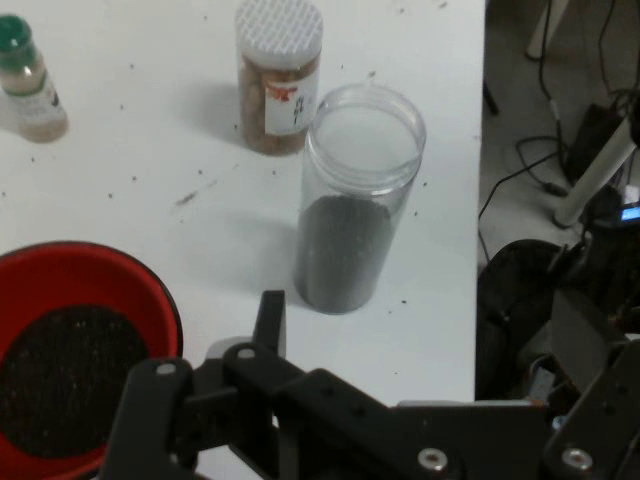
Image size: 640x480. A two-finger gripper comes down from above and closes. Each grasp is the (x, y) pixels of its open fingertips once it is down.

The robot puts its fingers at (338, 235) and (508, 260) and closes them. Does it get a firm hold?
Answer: No

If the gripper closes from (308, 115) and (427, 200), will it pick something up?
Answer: Yes

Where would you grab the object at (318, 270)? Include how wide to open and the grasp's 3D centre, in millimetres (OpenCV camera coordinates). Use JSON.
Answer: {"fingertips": [[288, 145], [436, 177]], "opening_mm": 84, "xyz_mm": [23, -44, 338]}

